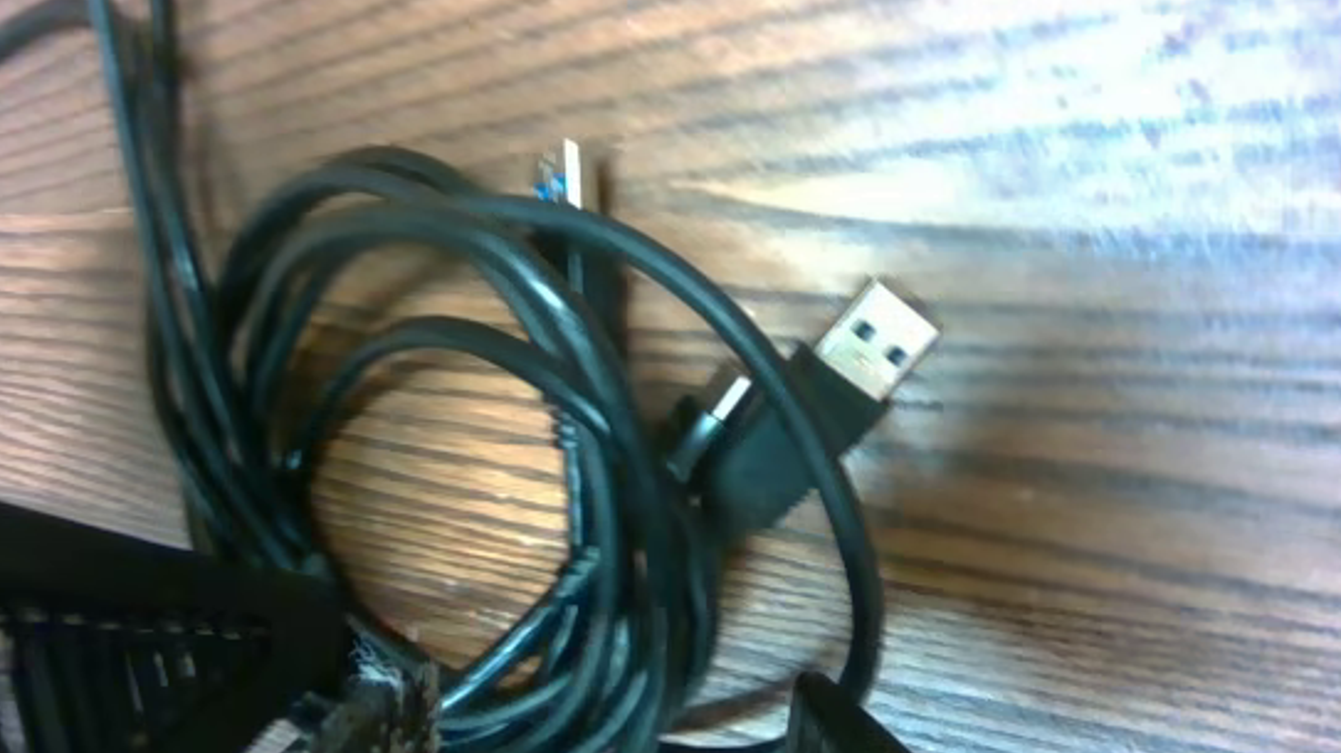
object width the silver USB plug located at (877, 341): 0.012 m
